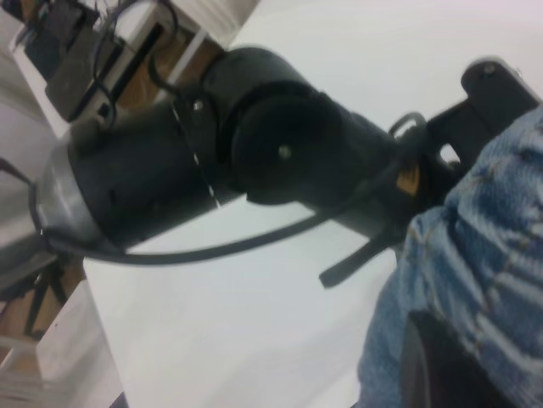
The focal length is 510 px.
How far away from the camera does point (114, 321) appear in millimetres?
736

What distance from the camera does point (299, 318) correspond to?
0.509m

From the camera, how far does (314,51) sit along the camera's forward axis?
0.643 metres

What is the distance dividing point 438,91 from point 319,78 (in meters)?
0.166

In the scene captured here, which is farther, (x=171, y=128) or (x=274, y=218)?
(x=274, y=218)

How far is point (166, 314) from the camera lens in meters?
0.657

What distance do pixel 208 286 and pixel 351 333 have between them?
0.217m

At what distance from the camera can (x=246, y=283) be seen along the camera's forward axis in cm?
57.8

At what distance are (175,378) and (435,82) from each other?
0.428 metres

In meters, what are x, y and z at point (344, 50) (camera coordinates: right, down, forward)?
(0.090, -0.184, 0.604)

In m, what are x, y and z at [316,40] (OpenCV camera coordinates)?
(0.061, -0.210, 0.649)

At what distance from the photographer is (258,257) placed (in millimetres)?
579

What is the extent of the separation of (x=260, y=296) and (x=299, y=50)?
1.052ft

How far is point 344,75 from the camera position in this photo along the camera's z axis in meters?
0.589

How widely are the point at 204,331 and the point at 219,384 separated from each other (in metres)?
0.067

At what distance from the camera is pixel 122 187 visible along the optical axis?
231mm

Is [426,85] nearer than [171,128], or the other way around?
[171,128]

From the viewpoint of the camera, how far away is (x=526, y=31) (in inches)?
17.90

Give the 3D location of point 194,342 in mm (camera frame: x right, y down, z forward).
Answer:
(-84, 155, 600)

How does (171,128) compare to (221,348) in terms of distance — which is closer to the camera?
(171,128)
